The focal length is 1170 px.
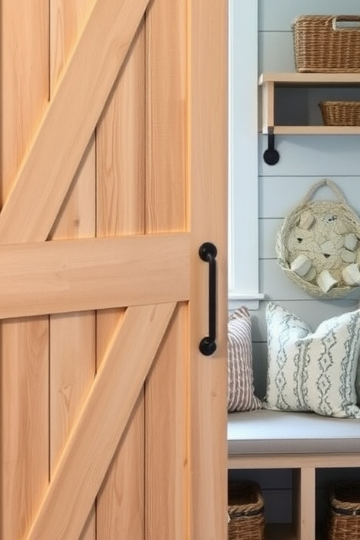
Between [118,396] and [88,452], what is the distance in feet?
0.46

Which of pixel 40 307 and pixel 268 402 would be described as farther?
pixel 268 402

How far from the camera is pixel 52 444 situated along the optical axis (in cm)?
257

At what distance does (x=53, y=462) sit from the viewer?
2579 millimetres

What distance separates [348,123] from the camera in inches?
161

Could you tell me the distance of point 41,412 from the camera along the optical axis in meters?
2.56

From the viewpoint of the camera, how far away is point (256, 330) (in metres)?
4.34

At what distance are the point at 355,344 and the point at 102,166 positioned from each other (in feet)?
5.65

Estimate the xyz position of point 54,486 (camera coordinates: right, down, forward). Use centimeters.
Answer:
(-27, 47, 256)

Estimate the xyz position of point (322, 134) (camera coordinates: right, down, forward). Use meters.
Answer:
(0.51, -0.49, 4.21)

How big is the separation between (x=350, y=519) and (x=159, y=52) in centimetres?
197

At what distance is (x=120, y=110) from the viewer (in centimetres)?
255

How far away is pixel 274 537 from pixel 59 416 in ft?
5.82

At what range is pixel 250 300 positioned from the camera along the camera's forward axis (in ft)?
14.2

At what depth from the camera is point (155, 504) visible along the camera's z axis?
2.66m

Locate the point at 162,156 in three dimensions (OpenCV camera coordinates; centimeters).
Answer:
(-4, -25, 259)

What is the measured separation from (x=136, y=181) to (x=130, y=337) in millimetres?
345

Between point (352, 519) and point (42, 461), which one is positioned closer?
point (42, 461)

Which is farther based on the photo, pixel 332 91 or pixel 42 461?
pixel 332 91

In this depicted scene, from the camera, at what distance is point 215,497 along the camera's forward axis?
2.68 meters

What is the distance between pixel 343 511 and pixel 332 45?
1.58 meters
